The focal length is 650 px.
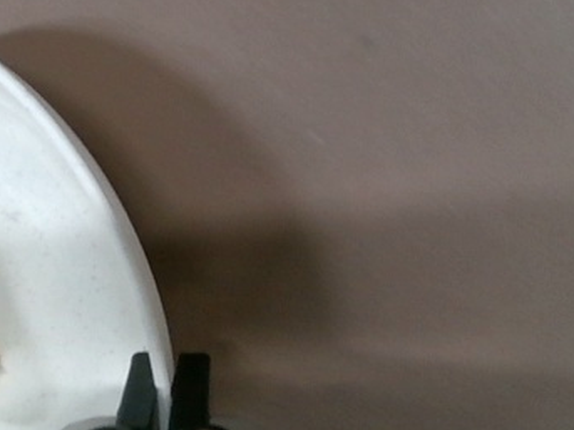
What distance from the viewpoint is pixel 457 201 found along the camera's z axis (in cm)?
16.0

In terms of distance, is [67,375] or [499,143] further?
[67,375]

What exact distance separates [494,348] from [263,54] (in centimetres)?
9.2

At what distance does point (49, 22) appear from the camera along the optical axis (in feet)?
0.626

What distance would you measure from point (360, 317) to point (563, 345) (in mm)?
46

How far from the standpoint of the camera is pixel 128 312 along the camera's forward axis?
16.7 centimetres

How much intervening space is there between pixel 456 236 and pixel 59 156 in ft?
0.332

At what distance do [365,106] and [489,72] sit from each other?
0.030 m

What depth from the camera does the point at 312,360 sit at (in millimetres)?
178

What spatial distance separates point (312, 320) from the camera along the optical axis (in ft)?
0.578

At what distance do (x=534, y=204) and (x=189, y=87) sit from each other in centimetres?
9.3

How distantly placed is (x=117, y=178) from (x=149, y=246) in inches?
0.89

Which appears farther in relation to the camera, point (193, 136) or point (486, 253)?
point (193, 136)

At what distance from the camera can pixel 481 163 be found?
15.7cm

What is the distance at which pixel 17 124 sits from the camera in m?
0.167

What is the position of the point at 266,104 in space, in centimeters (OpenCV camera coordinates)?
(-0.6, -3.0, 17.2)

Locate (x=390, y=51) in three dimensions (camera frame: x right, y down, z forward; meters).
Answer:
(0.025, -0.040, 0.160)

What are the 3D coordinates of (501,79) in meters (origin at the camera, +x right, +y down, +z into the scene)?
(0.049, -0.032, 0.153)

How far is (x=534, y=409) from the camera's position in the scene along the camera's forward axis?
16.2cm

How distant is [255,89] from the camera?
172mm

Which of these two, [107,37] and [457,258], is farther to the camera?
[107,37]
